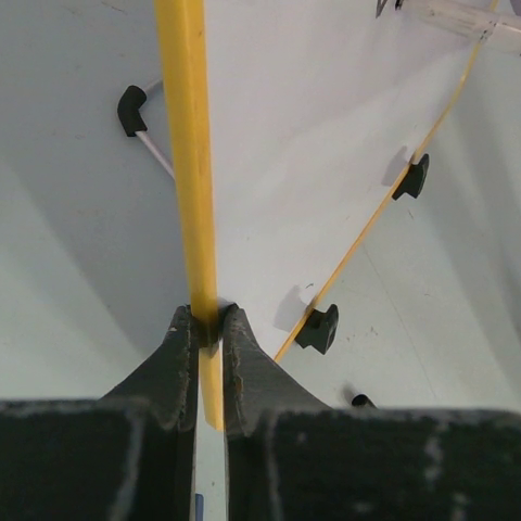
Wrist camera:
Q: Seen in this image, does the gripper lie left or right of the whiteboard at pixel (333,81)?
A) left
B) right
A: A) left
Q: Direction to move the white marker at pixel (509,33) so it's aligned with the gripper (right/left, image frame)?
A) right
B) left
A: B) left
